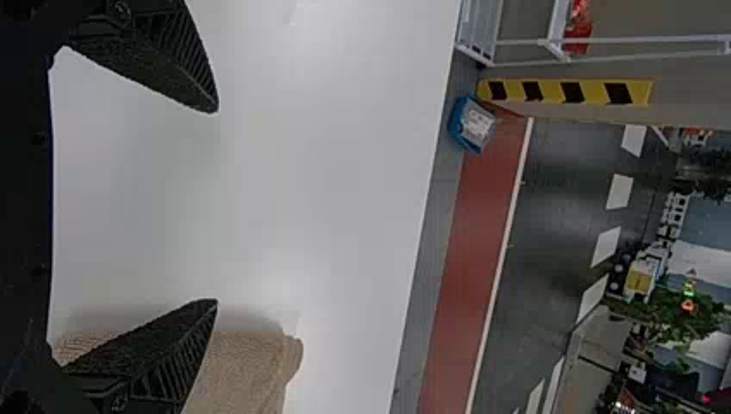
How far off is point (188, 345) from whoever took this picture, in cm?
16.2 cm
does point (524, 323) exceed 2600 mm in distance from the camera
Yes
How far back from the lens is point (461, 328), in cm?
262.9 cm
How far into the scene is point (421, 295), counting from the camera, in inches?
84.6 in
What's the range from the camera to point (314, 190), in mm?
345 mm
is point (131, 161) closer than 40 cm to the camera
Yes
